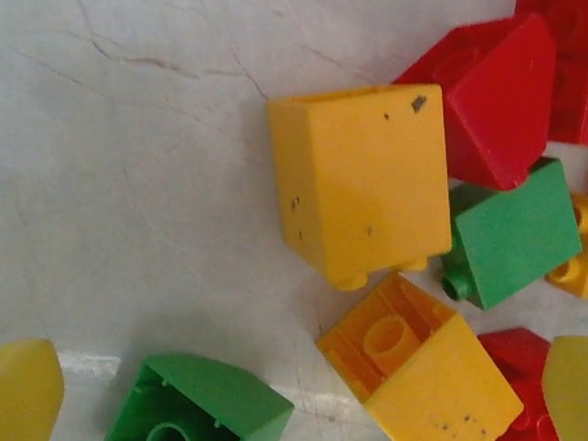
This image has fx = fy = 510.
Q1. Where does the green lego @ <518, 234> sit, left or right, with respect to the gripper?
A1. Right.

Q2. to get to the red block @ <492, 68>, which way does the gripper go and how far on each axis
[inches]
A2. 1.7in to the right, 1.7in up, 1.8in forward.

Q3. To aim the TCP right at the yellow brick @ <359, 153>, is that up or down in the image?
A3. Up.

Q4. The gripper needs to line up with the yellow brick @ <359, 153>; what side-to-side move does that take? [inches]
A4. 0.5in to the right.

Q5. What advance is still needed to bring the fingertips level with the green lego @ <518, 234>? [inches]
A5. 2.1in.

